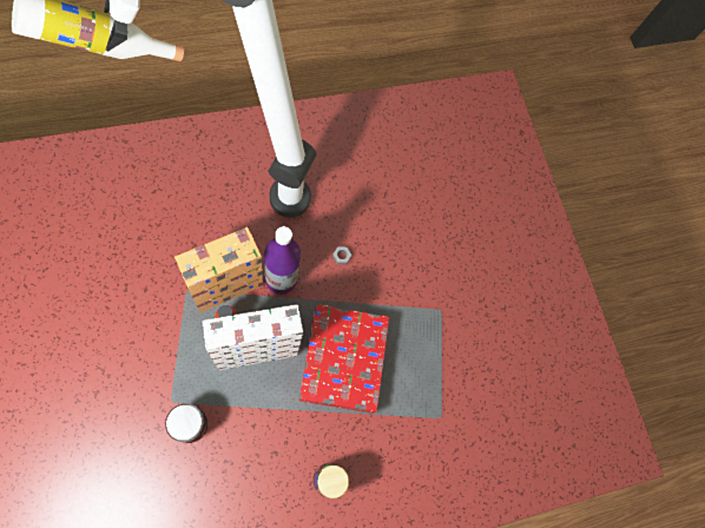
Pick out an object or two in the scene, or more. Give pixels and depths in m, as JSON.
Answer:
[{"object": "box", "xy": [222, 269], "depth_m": 1.180}, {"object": "jar", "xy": [330, 480], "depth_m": 1.178}, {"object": "bottle", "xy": [81, 27], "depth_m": 1.086}]

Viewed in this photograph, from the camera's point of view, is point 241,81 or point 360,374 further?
point 241,81

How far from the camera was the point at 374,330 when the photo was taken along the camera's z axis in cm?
135.1

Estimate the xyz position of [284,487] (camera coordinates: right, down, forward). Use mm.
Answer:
(-145, 476, 1285)

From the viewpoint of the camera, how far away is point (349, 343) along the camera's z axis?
1.33 metres

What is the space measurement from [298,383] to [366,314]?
8.53 inches

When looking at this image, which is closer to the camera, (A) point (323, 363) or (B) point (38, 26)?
(B) point (38, 26)

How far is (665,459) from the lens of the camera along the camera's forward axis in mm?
2260

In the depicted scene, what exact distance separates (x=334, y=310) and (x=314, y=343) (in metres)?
0.09

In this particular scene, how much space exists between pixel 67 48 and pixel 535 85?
6.609ft

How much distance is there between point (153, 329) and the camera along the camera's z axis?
135.0 cm

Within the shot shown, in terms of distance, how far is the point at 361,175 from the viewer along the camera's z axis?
5.031 feet

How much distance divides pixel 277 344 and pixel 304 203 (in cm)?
41.1

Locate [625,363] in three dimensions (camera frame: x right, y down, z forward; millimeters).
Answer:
(1067, 390, 2356)

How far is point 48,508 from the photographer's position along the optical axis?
47.89 inches

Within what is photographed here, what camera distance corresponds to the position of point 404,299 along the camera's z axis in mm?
1447

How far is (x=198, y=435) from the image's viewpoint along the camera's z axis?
120.9 cm

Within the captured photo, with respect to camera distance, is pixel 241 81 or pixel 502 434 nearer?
pixel 502 434
